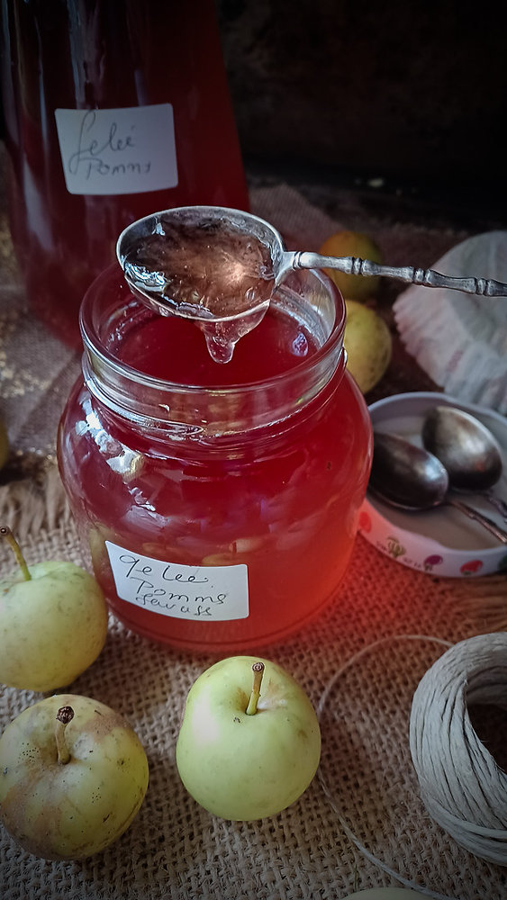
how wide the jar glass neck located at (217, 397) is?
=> 0.07 meters
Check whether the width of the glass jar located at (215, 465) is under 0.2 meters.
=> yes
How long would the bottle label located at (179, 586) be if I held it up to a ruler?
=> 0.04 meters
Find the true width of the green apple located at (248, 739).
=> 0.04 meters
